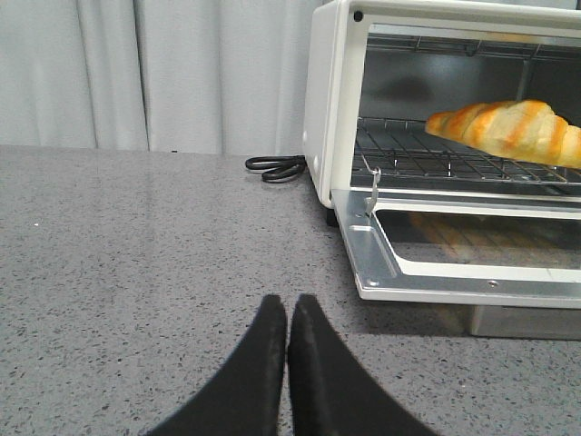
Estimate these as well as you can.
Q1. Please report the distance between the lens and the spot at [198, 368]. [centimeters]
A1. About 24.2 cm.

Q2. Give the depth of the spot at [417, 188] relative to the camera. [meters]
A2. The camera is 0.426 m from the spot at [417, 188].

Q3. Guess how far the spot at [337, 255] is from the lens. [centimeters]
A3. Roughly 37.6 cm.

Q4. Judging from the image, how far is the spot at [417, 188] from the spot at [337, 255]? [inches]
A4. Just about 4.4 in.

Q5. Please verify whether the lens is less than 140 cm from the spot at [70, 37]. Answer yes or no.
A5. yes

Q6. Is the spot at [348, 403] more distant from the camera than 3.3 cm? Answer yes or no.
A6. yes

